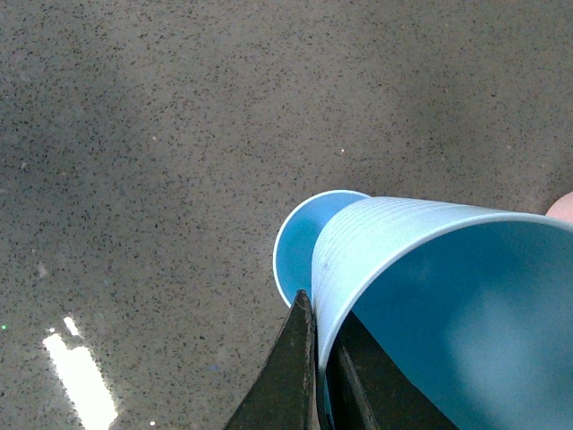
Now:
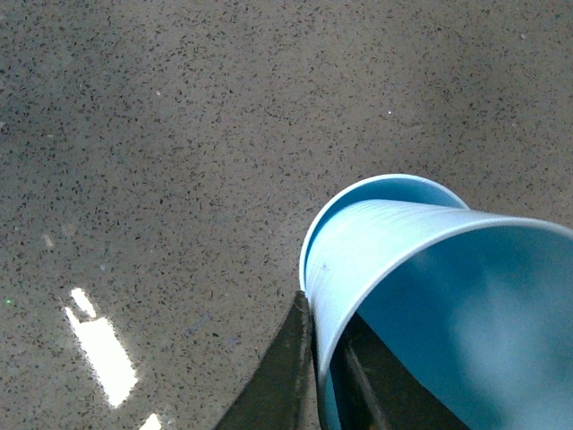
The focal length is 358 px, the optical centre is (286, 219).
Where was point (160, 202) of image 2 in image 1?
[155, 226]
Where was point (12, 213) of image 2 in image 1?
[29, 238]
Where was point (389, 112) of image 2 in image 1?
[342, 150]
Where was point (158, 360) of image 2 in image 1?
[152, 361]
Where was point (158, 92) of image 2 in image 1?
[154, 137]
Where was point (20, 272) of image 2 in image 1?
[35, 288]
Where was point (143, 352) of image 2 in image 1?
[140, 354]
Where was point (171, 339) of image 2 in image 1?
[164, 342]
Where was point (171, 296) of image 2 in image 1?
[164, 305]
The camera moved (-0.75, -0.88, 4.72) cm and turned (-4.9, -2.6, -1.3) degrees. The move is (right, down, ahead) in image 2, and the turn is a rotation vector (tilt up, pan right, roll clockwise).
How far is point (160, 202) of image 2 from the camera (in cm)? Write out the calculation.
In image 1: (155, 226)
Lens distortion: small
With the camera's turn undone = (155, 226) rotated by (4.9, 2.6, 1.3) degrees = (173, 193)
Parallax in x = 173 − 160 = 13 px
Pixels from centre = 173 − 286 = -113 px
Depth = (focal length × move right − pixels from centre × move ahead) ÷ parallax = (358 × (-0.75) − (-113) × 4.72) ÷ 13 = (-268.5 − (-533.36)) ÷ 13 = 264.86 ÷ 13 = 20.4 cm
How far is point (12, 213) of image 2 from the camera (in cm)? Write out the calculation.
In image 1: (29, 238)
Lens distortion: small
With the camera's turn undone = (29, 238) rotated by (4.9, 2.6, 1.3) degrees = (53, 202)
Parallax in x = 53 − 12 = 41 px
Pixels from centre = 53 − 286 = -233 px
Depth = (focal length × move right − pixels from centre × move ahead) ÷ parallax = (358 × (-0.75) − (-233) × 4.72) ÷ 41 = (-268.5 − (-1099.76)) ÷ 41 = 831.26 ÷ 41 = 20.3 cm
